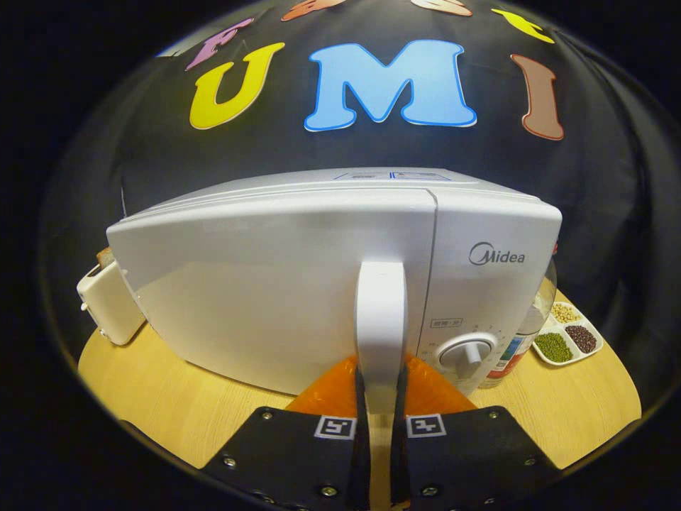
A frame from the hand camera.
The distance between the lens and the vertical door handle @ column 381, row 319 is 9.0 centimeters.
In camera coordinates, the bottle @ column 525, row 333 has a depth of 14.4 centimeters.
The direct distance between the bottle @ column 525, row 333 and the vertical door handle @ column 381, row 319 works out to 16.0 centimeters.
A string stretched from the spot at column 316, row 195 to the spot at column 364, row 238 would measure 3.2 centimeters.
Checking the spot at column 197, row 179 against the spot at column 364, row 238, the farther from the camera turns out to be the spot at column 197, row 179.
Relative to the camera, the spot at column 309, row 246 sits at a depth of 10.9 centimeters.
